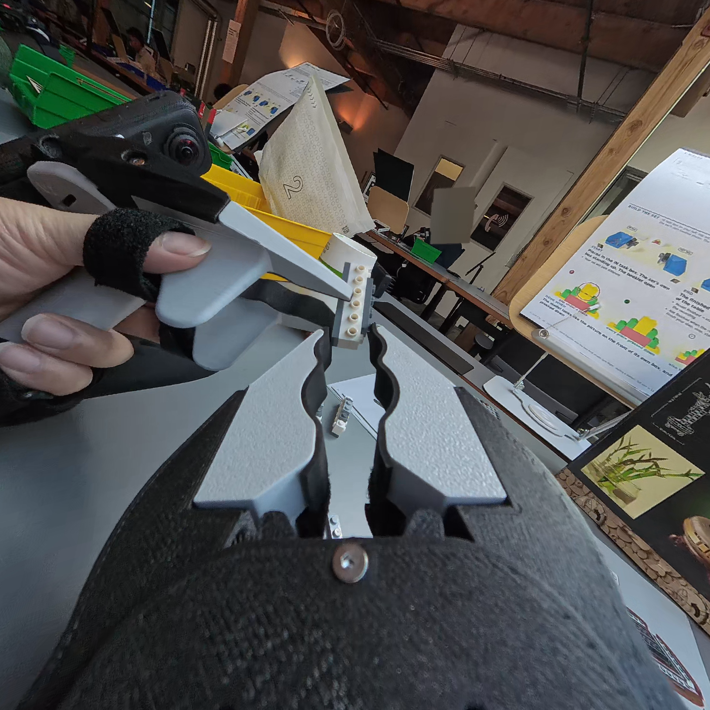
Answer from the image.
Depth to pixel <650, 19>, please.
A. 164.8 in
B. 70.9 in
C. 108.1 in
C.
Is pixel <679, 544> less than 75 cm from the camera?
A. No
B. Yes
B.
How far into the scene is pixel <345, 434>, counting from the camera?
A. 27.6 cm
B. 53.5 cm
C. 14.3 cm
A.
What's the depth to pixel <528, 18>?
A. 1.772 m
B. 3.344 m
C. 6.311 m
B.
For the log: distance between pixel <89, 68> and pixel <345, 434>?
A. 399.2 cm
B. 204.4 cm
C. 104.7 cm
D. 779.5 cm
B.
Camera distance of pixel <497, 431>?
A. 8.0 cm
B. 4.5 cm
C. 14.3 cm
A.
